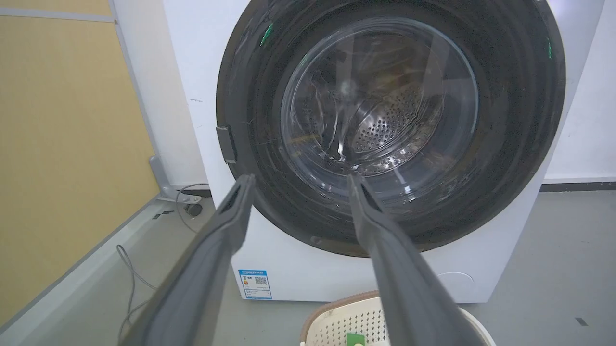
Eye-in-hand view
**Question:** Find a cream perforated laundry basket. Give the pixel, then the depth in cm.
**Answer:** (332, 317), 45 cm

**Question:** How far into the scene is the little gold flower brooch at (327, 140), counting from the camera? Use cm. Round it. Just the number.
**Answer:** Can't see any little gold flower brooch

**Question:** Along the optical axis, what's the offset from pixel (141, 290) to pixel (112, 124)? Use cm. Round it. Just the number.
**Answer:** 12

